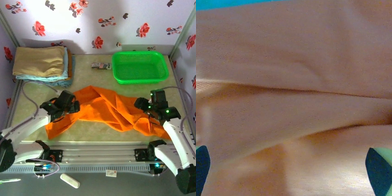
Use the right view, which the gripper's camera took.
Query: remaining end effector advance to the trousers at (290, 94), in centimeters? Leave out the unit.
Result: 9.7
